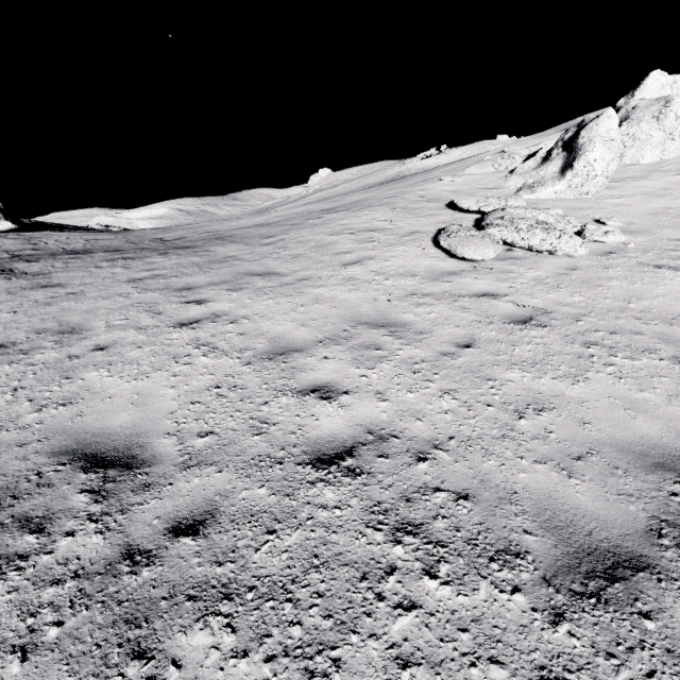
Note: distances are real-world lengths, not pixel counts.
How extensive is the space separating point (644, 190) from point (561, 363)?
447 inches

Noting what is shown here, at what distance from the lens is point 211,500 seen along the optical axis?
3029mm

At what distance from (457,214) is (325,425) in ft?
32.4

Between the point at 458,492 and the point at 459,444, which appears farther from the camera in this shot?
the point at 459,444

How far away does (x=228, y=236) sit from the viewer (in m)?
14.2

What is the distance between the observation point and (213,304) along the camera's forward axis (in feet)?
22.8

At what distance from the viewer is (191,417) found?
4.07 metres

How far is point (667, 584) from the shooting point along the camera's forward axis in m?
2.27

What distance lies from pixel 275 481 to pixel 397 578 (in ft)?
4.36

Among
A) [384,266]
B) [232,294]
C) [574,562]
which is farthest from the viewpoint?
[384,266]

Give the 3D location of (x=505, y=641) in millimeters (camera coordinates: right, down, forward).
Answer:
(994, 1812, 2045)

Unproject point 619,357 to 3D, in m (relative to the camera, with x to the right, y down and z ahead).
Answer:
(3.82, 0.24, 4.64)

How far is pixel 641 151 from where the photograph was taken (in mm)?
13031

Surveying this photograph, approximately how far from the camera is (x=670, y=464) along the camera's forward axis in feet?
10.3

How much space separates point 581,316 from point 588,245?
3.78 meters

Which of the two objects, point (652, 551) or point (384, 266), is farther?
point (384, 266)

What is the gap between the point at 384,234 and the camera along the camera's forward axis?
10.2m

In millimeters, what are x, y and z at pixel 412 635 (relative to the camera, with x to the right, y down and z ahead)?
(447, 1819, 2090)

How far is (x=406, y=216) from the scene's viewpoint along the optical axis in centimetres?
1173

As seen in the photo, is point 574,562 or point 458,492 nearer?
point 574,562

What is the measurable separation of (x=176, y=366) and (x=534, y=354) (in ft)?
16.9

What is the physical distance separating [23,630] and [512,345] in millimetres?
5673

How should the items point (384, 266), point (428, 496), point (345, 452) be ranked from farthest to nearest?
point (384, 266), point (345, 452), point (428, 496)
